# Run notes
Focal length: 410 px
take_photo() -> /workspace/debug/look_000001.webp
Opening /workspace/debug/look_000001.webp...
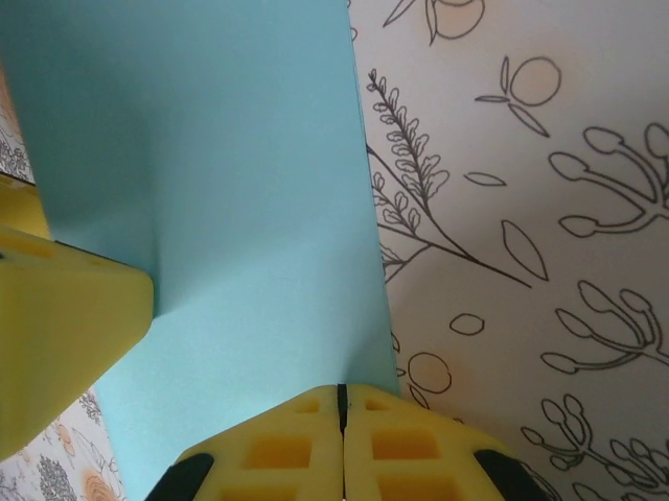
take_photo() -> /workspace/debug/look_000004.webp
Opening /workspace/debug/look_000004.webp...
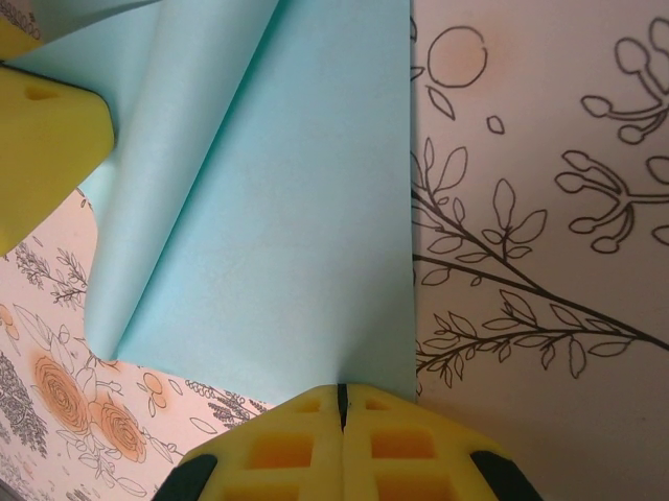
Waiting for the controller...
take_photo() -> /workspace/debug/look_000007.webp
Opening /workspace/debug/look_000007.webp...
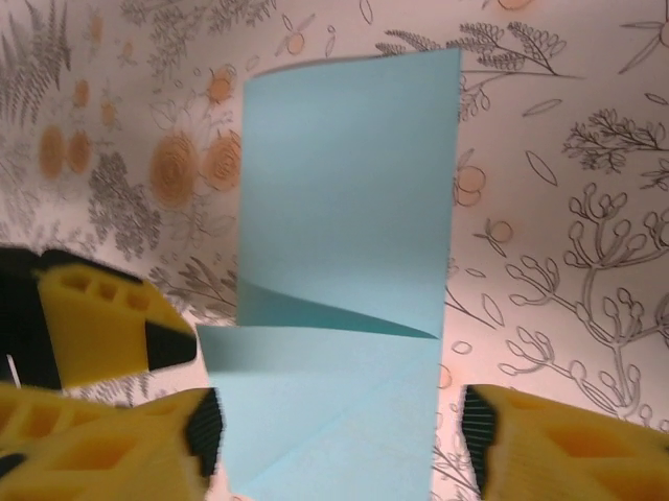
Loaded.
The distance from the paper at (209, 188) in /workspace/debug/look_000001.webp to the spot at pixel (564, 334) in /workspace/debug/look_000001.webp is 8.0 centimeters.
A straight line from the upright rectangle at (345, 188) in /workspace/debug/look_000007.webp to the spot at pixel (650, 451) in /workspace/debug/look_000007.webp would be 12.5 centimeters long.
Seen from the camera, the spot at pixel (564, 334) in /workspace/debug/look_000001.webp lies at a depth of 6.6 centimeters.
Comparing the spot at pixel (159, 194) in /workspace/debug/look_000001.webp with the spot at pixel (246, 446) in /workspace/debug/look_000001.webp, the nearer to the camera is the spot at pixel (246, 446) in /workspace/debug/look_000001.webp.
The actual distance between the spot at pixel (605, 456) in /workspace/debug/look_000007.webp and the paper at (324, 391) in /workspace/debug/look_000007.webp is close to 12.1 centimeters.
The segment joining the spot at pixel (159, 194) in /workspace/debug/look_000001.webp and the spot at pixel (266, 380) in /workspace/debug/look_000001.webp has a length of 5.6 centimeters.
